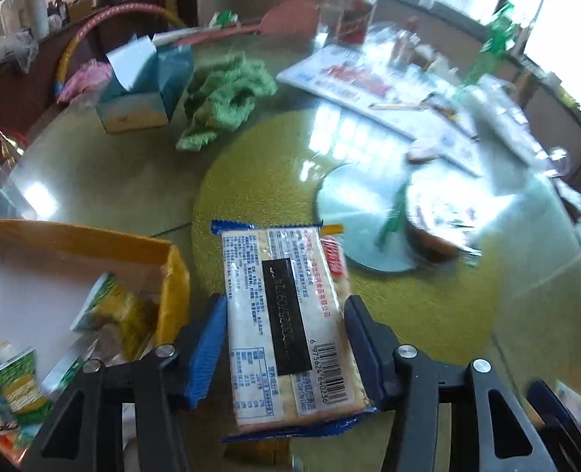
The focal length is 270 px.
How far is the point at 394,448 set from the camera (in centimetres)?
4.3

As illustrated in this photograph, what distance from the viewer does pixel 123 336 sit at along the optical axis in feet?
0.405

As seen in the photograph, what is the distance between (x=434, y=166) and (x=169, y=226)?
0.297 metres

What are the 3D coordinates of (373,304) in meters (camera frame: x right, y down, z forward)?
(0.064, 0.054, 0.195)

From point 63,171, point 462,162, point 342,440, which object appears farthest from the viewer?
point 462,162

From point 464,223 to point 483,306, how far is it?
8.4cm

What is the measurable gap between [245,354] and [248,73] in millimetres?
288

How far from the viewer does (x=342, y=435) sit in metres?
0.159

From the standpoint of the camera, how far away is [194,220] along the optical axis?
209 millimetres

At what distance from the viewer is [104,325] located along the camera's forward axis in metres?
0.126

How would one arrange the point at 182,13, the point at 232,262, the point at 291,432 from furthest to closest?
the point at 182,13 → the point at 232,262 → the point at 291,432

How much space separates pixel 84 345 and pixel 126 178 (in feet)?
0.525

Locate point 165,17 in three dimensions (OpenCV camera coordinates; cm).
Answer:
(-62.2, -109.0, 88.4)

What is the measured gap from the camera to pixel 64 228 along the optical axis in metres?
0.142

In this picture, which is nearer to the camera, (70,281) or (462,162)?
(70,281)

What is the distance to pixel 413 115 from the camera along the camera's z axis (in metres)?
0.334

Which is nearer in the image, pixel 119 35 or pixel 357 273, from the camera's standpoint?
pixel 357 273

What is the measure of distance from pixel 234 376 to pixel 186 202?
16.0 cm

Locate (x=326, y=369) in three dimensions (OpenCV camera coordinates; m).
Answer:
(0.016, 0.058, 0.105)

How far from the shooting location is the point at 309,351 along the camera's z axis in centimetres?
11.0

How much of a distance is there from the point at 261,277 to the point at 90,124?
327 mm

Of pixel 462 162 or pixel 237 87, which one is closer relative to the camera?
pixel 237 87

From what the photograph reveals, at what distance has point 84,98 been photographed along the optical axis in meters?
0.288
